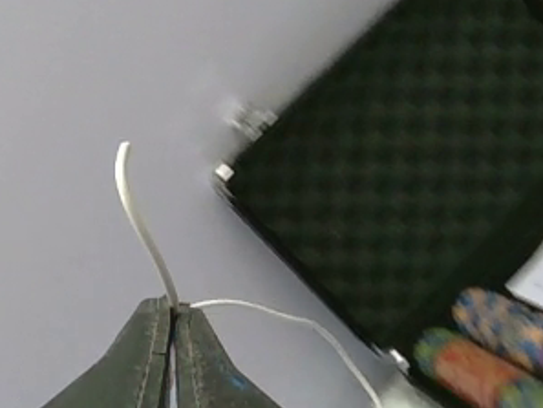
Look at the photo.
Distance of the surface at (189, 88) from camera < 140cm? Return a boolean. true
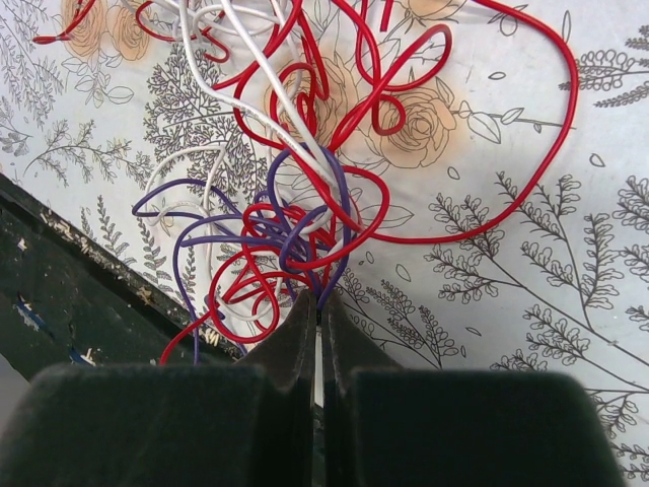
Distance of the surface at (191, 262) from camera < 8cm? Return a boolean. false
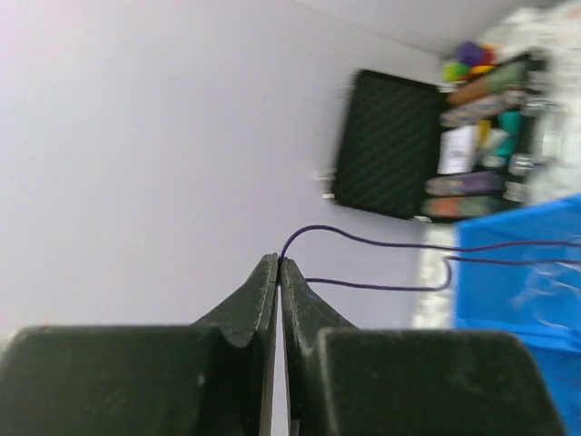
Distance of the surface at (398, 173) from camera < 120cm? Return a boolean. true
